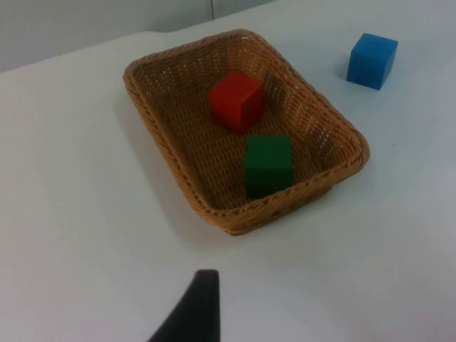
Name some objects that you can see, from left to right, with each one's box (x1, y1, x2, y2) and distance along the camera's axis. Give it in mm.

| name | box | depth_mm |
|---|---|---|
| brown wicker basket | [124, 30, 370, 235] | 598 |
| red cube | [209, 72, 264, 133] | 515 |
| green cube | [244, 135, 292, 198] | 444 |
| blue cube | [346, 33, 398, 90] | 579 |

